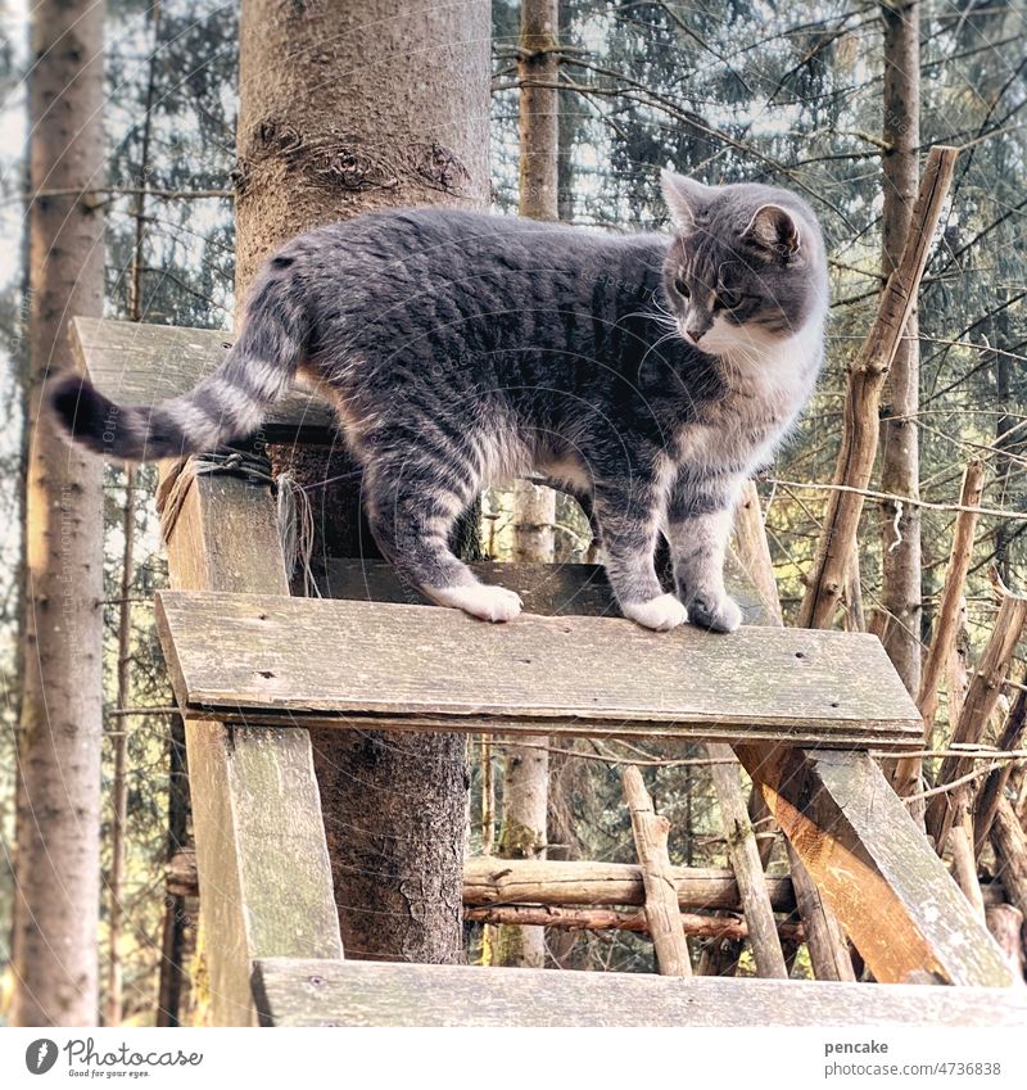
the weathered wooden plank located at (523, 674) to the wooden post located at (250, 770) straight line = 21 centimeters
the thin stick located at (868, 394) distance from the diagonal wooden brace located at (874, 868) = 46 centimeters
the thin stick located at (868, 394) depth (from camera) = 146 centimeters
measured depth of the diagonal wooden brace = 117 centimeters
the weathered wooden plank located at (523, 674) depth from viewpoint = 119 centimeters
dist the surface at (73, 616) to the surface at (3, 917) = 19 centimeters
